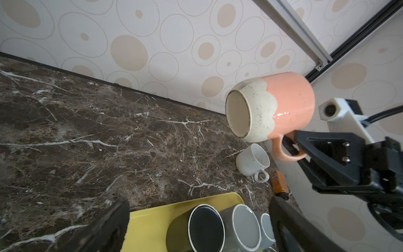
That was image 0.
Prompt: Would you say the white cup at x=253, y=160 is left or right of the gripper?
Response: right

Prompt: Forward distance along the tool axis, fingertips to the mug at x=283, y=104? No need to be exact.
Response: 102 mm

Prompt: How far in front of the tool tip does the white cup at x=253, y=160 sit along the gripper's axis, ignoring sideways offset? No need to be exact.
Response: 318 mm

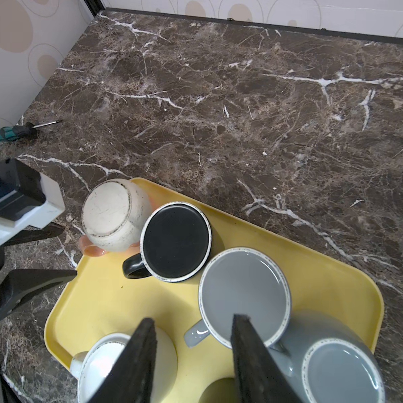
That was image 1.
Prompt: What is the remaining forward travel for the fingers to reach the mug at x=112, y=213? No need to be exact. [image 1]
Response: 172 mm

